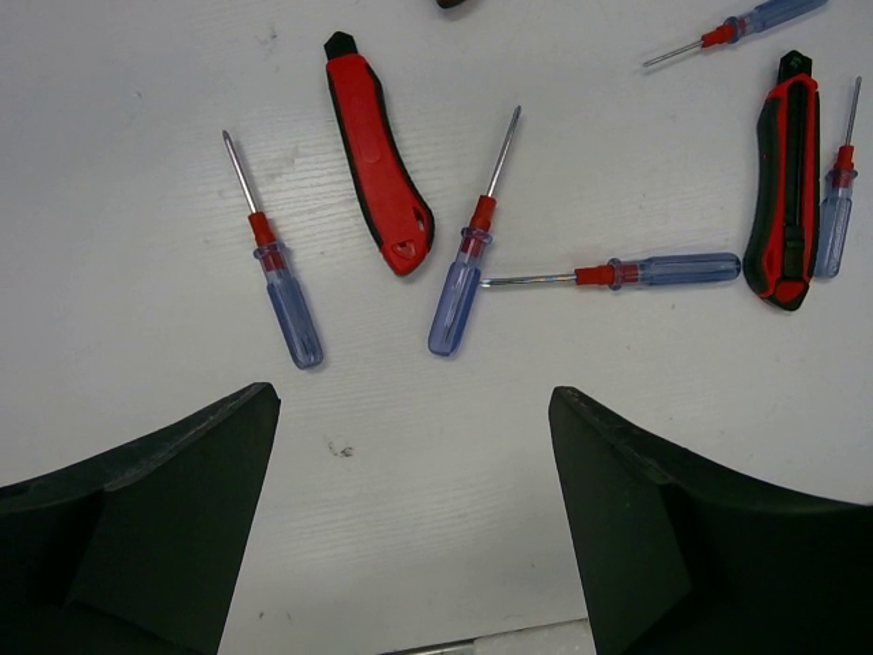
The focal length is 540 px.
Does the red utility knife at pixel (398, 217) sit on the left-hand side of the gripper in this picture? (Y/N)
Y
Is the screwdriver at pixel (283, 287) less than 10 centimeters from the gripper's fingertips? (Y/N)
N
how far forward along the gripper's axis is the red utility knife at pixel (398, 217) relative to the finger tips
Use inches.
7.0
